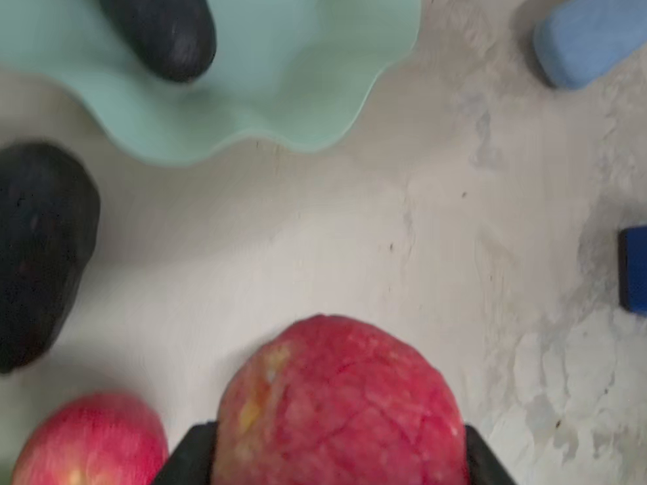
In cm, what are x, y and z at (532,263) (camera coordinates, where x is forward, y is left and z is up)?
(31.5, -14.9, -1.3)

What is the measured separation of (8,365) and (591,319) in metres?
0.353

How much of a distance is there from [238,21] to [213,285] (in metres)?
0.148

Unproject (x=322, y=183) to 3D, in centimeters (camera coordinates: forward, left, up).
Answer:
(27.1, 0.1, 3.5)

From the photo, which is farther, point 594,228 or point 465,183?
point 594,228

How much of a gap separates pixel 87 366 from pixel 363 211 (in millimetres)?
168

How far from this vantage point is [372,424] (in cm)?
7.8

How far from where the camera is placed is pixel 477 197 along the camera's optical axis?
30.7cm

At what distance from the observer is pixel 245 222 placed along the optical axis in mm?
254

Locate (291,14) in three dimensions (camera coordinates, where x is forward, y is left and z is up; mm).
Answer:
(268, 20, 136)

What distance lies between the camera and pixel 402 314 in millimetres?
279

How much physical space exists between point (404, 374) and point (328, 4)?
0.240 meters

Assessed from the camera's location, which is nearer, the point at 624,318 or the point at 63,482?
the point at 63,482

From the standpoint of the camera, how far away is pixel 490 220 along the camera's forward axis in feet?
1.009

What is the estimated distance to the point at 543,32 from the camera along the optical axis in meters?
0.314

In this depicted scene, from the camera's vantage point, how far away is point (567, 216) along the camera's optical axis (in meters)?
0.330

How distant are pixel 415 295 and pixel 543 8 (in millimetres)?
255

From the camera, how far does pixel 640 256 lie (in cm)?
32.5

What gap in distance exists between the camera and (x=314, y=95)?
229 mm

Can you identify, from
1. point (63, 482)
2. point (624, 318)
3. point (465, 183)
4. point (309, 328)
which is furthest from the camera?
point (624, 318)

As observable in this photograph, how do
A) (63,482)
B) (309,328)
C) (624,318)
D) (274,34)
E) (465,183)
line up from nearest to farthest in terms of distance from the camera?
(309,328) < (63,482) < (274,34) < (465,183) < (624,318)

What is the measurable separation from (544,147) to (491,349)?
0.494 feet

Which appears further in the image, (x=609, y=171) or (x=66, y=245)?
(x=609, y=171)
